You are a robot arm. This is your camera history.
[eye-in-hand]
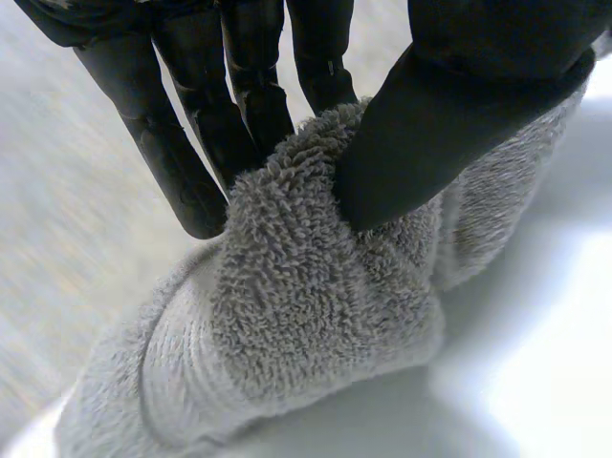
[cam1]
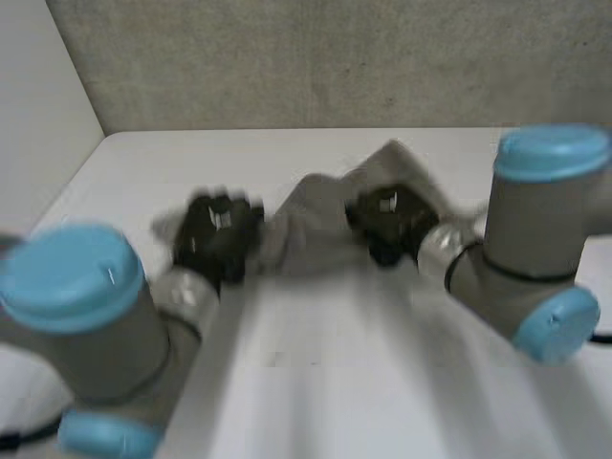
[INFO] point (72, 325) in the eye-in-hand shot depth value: 62 centimetres
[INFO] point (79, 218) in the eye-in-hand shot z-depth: 60 centimetres
